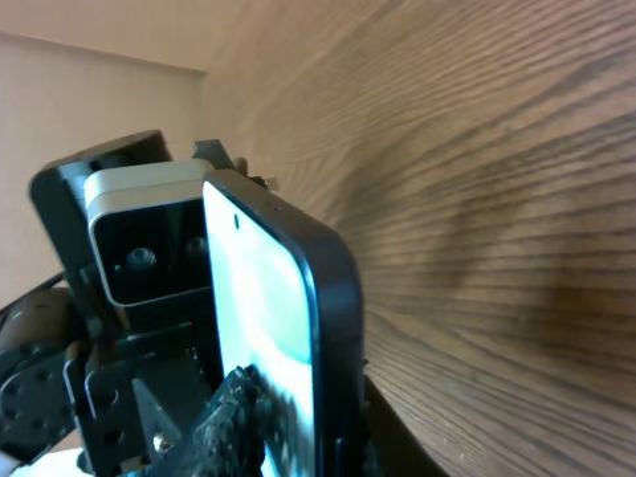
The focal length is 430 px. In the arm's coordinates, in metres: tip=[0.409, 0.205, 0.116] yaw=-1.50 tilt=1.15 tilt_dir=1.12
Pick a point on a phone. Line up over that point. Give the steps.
Phone: pixel (282, 264)
Going straight down, the gripper lands at: (631, 341)
Offset right in the image ≈ 0.022 m, ignoring height (the point only appears left of the landing spot because of the viewpoint)
Offset up in the image ≈ 0.029 m
Image right, in the arm's axes = (cos(yaw), sin(yaw)) = (cos(-1.50), sin(-1.50)) = (0.071, -0.997)
Image up, in the arm's axes = (-sin(yaw), cos(yaw)) = (0.997, 0.071)
Move = offset right · image right + offset up · image up = 0.022 · (0.071, -0.997) + 0.029 · (0.997, 0.071) = (0.030, -0.020) m
New position = tip + move = (0.409, 0.205) + (0.030, -0.020) = (0.439, 0.185) m
Length of the move = √(0.030² + (-0.020)²) = 0.036 m
Lined up before the move (within 0.02 m)? 0.036 ≥ 0.02, so no
